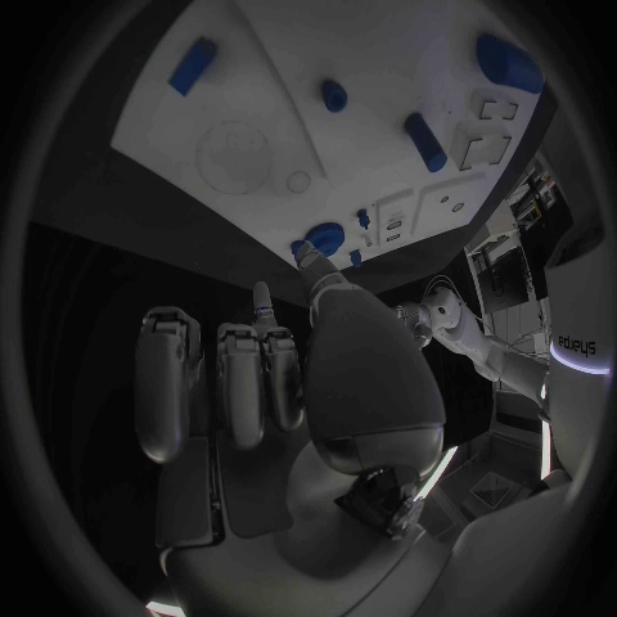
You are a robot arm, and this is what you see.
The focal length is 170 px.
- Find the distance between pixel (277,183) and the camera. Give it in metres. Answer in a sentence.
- In this image, the depth of pixel (277,183) is roughly 0.148 metres.
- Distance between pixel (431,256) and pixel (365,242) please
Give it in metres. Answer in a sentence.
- The straight-line distance between pixel (431,256) and pixel (365,242) is 0.284 metres.
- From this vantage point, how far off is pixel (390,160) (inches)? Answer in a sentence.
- The depth of pixel (390,160) is 4.8 inches.
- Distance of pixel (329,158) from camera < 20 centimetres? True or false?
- True.
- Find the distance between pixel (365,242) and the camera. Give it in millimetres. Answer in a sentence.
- Looking through the camera, pixel (365,242) is about 286 millimetres away.
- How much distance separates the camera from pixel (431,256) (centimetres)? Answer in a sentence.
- Pixel (431,256) lies at roughly 40.9 centimetres from the camera.
